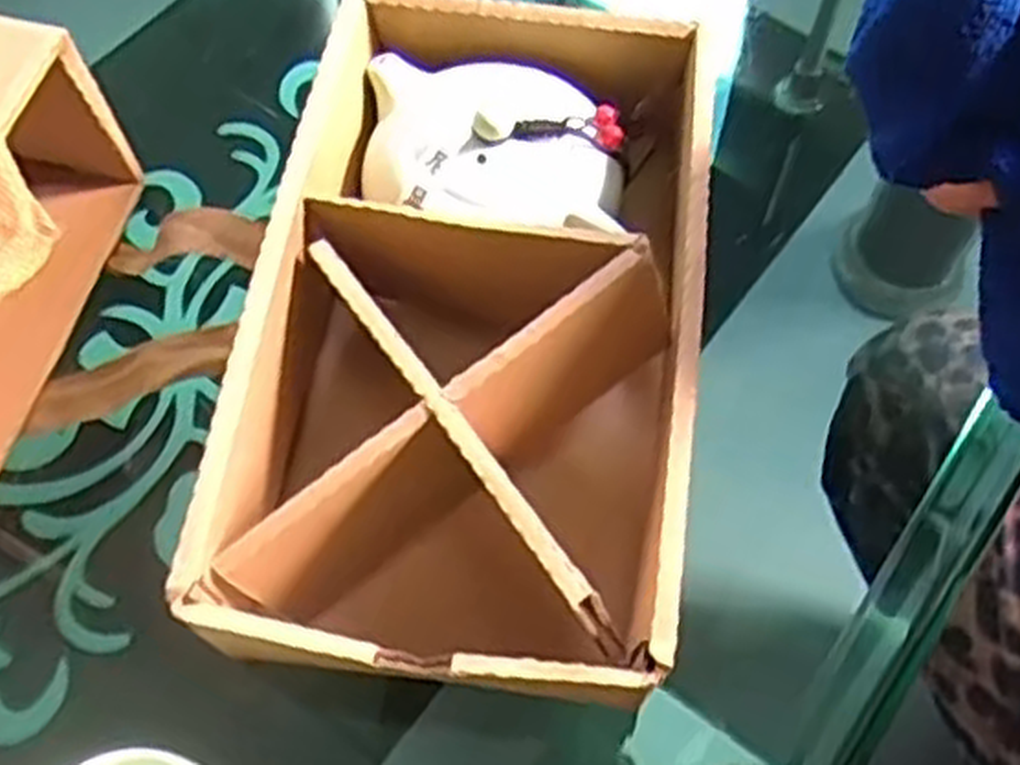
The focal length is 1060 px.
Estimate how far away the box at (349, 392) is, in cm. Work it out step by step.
Opposite edges: (505, 0), (411, 679)
Real span: about 22.3 cm
Apparent span = sqrt((505 - 411)^2 + (679 - 0)^2) = 685 px
Distance = focal length * real span / apparent span = 1060 * 22.3 / 685 = 34.5 cm
